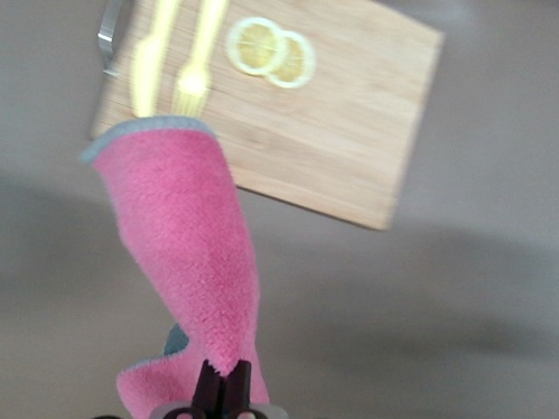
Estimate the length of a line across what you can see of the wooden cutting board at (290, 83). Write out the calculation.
Physical size ≈ 24.4 cm
Endpoints: (212, 61), (418, 120)
Size in the image = sqrt((418 - 212)^2 + (120 - 61)^2) = 214 px
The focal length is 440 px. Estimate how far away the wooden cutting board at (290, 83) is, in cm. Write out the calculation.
Distance from the camera = focal length * physical size / size in the image = 440 * 24.4 / 214 = 50.2 cm
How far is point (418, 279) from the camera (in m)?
0.532
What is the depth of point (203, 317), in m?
0.149
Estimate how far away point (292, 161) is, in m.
0.471
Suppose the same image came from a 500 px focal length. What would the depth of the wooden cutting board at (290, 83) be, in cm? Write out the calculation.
Distance from the camera = focal length * physical size / size in the image = 500 * 24.4 / 214 = 57.0 cm
